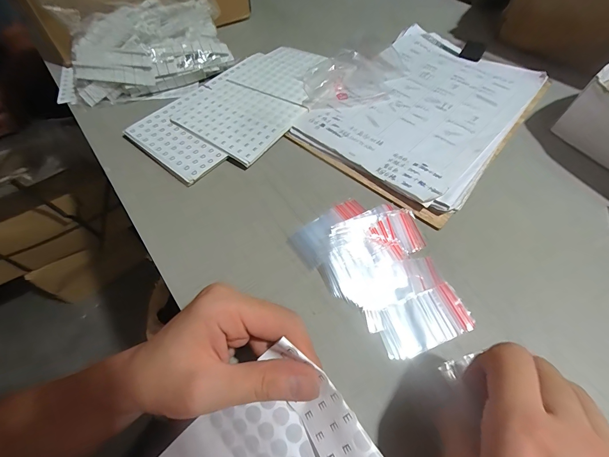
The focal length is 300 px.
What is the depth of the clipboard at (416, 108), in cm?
38.2
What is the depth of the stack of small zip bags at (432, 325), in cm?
24.2
